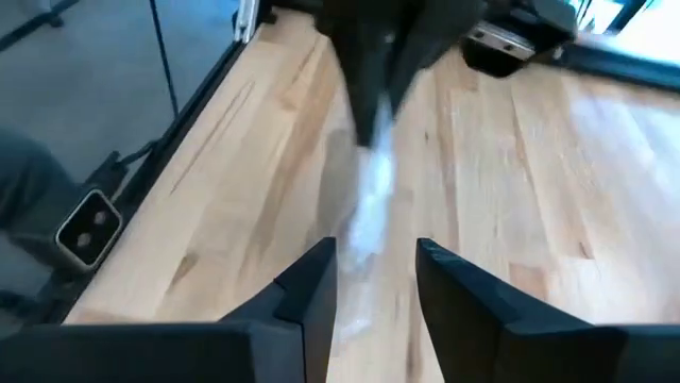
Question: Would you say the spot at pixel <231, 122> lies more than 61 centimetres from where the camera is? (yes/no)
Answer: no

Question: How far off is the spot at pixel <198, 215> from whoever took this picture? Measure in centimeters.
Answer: 28.3

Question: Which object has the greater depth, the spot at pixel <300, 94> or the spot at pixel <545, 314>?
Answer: spot at pixel <300, 94>

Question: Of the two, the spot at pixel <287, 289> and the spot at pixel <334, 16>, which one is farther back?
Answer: spot at pixel <334, 16>

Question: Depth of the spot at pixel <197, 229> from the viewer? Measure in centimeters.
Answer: 27.5

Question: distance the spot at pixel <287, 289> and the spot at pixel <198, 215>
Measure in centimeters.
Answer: 23.9

